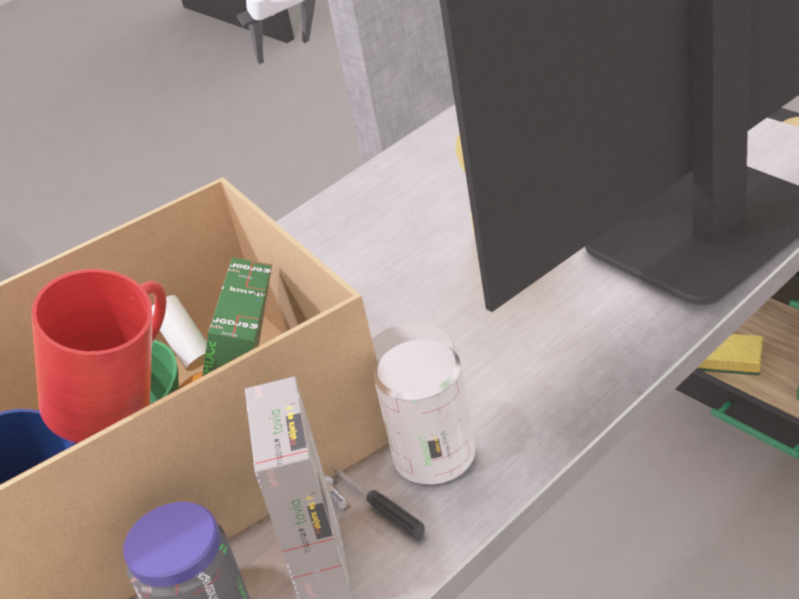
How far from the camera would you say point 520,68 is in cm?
95.9

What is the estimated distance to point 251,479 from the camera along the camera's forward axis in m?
1.005

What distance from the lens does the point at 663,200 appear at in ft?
4.224

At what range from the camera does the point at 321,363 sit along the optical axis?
988 mm

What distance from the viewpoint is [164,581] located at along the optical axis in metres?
0.866

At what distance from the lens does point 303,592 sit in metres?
0.914

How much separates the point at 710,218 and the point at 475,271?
0.811ft

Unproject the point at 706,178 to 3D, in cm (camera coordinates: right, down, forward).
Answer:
(30.4, -12.0, 117.3)

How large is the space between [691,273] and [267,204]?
6.192 ft

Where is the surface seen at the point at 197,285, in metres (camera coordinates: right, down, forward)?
(-0.205, -0.014, 1.198)

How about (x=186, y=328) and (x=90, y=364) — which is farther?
(x=186, y=328)

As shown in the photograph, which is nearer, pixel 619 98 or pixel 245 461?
pixel 245 461

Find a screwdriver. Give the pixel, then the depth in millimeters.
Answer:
[388, 507], 1003 millimeters

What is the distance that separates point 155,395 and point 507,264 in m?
0.351

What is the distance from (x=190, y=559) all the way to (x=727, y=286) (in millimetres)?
594

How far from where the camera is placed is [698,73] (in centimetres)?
110.8

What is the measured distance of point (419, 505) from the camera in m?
1.016

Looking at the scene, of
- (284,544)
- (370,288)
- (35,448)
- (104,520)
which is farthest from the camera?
(370,288)

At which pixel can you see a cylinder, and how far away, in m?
(182, 334), 1.085 m
